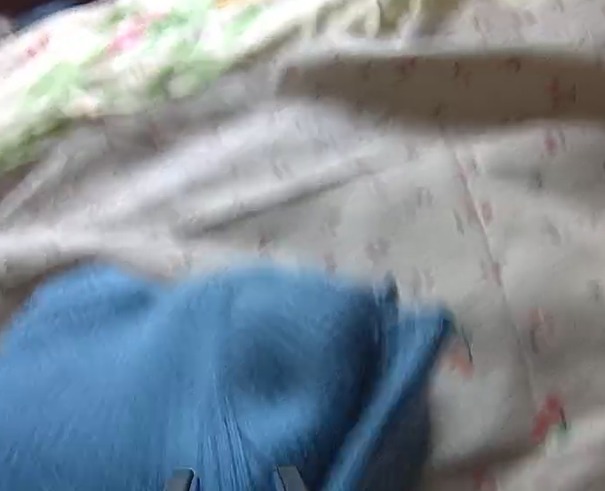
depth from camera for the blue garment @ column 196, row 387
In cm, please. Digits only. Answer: 21.1
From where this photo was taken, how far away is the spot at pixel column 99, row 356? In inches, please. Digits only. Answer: 9.6
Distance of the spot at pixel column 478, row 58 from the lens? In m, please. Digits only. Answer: 0.354
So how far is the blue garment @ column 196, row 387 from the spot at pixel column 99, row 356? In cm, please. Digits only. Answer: 5.4
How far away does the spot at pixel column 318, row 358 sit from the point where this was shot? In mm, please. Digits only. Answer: 203
